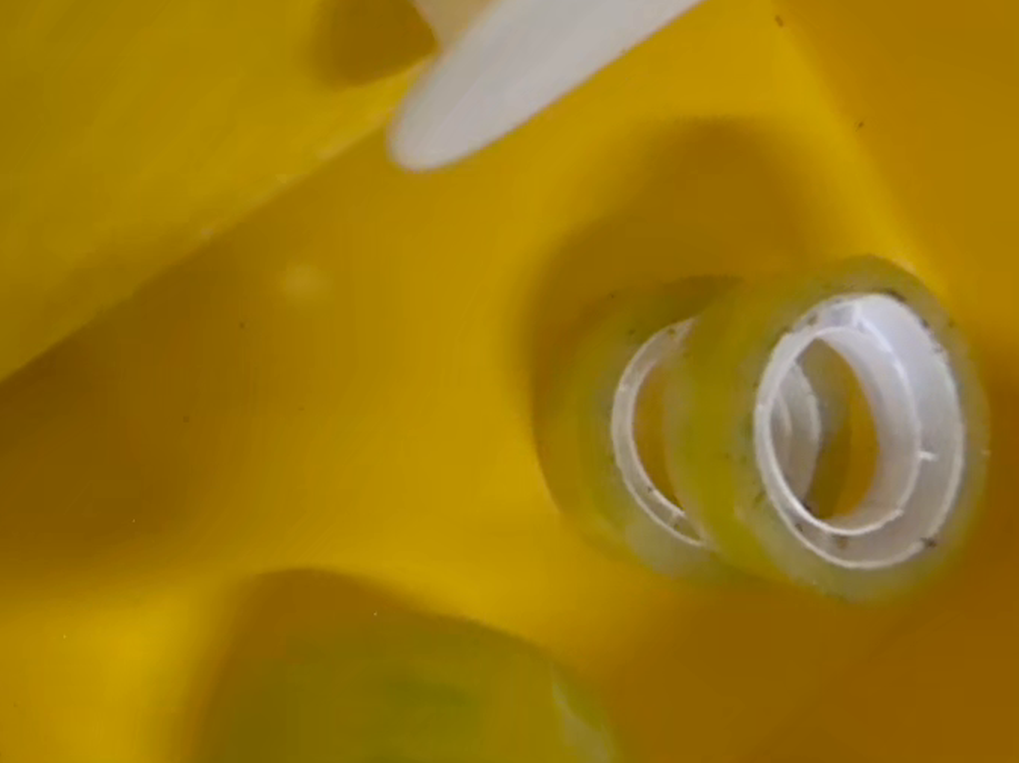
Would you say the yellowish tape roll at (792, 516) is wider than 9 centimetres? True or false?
False

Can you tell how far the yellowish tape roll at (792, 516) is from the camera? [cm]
15.1 centimetres

